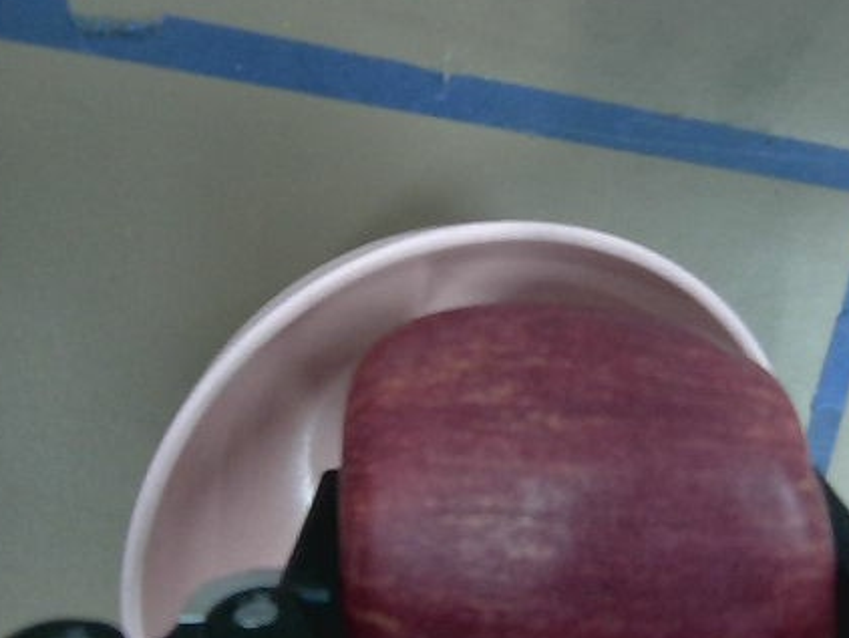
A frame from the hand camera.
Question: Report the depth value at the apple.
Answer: Roughly 119 mm

